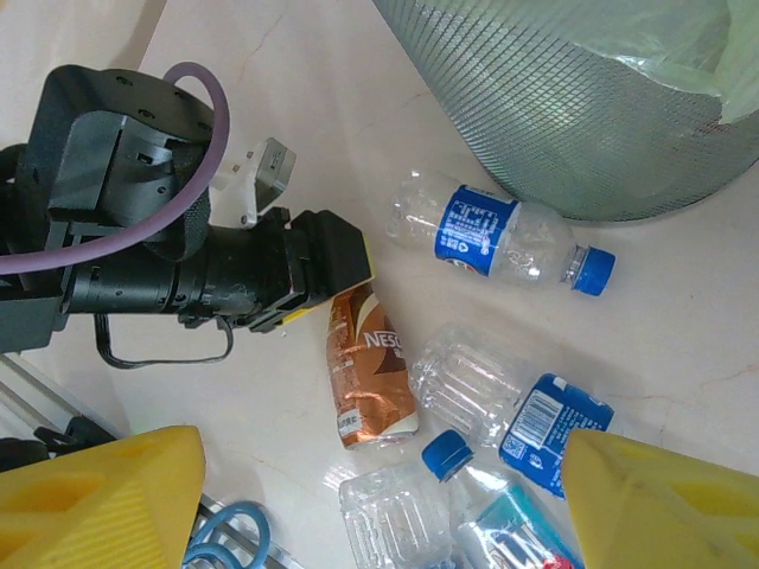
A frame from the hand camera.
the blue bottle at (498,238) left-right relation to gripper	right
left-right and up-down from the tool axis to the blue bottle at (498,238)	0.076 m right / 0.038 m down
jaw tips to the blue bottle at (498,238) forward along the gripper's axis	0.217 m
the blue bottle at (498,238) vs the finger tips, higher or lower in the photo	higher
